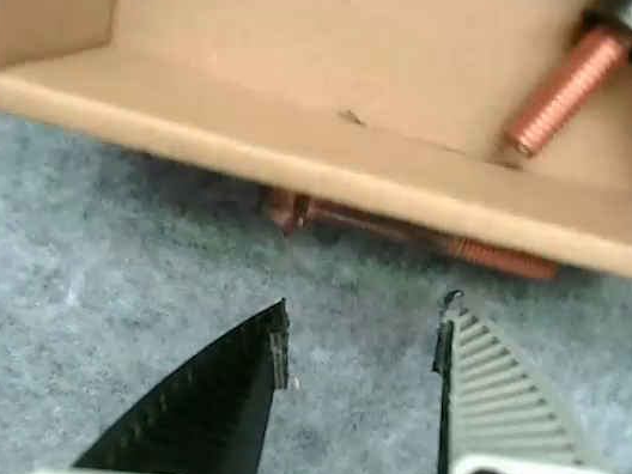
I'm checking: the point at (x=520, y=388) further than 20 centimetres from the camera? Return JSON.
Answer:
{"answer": false}
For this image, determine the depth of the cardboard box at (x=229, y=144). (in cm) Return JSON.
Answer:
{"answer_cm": 7.5}
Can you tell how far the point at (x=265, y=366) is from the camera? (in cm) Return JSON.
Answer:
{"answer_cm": 11.4}
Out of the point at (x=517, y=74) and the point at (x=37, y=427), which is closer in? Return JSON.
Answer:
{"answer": "point at (x=517, y=74)"}
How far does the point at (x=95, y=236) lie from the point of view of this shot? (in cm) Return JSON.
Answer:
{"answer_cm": 13.3}
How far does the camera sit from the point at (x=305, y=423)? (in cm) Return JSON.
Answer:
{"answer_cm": 15.3}
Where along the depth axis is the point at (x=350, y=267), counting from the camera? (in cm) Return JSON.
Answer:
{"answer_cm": 13.8}
